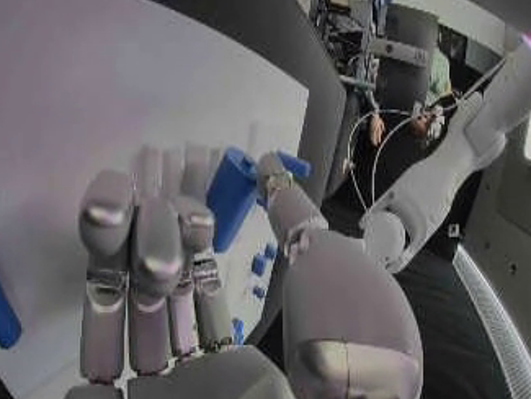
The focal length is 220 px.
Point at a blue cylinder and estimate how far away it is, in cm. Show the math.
Position in the image: (231, 197)
Endpoints: (207, 192), (250, 209)
Span in pixels = √((250 − 207)² + (209 − 192)²) = 46 px
Real span ≈ 3.2 cm
Depth = focal length × real span / span in pixels = 220 × 3.2 / 46 = 15.3 cm
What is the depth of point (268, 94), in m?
0.205
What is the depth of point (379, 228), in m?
0.336
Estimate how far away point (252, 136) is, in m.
0.201
